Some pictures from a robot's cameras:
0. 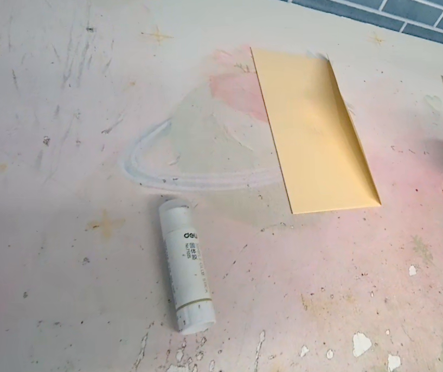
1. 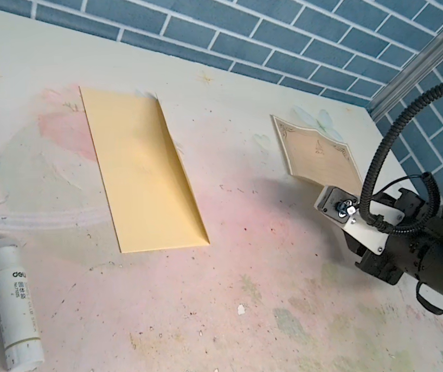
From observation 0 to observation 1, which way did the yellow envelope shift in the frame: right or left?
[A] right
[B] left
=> [B]
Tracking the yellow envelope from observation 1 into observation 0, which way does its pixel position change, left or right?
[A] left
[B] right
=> [B]
